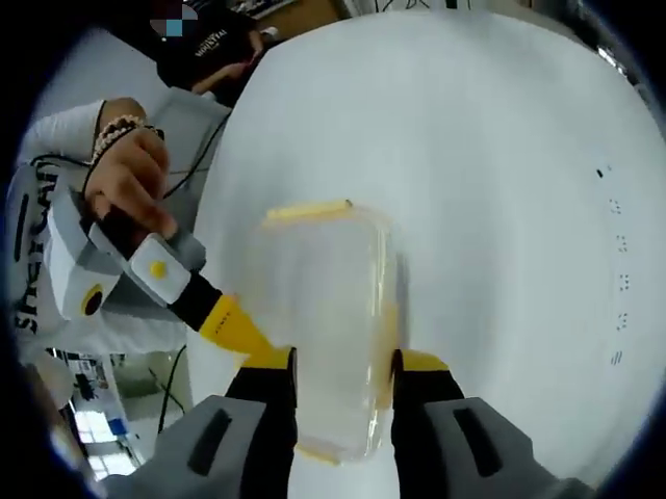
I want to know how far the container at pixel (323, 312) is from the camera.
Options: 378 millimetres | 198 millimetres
198 millimetres
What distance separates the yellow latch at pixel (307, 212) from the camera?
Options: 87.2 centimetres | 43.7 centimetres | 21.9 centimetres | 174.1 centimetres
21.9 centimetres
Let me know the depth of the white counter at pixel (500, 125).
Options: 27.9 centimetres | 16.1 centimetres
16.1 centimetres
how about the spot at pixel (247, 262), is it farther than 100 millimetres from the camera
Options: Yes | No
Yes
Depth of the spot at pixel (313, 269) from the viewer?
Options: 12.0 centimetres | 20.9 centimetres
20.9 centimetres
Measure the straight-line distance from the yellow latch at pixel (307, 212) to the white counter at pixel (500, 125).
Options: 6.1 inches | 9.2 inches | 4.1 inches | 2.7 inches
9.2 inches
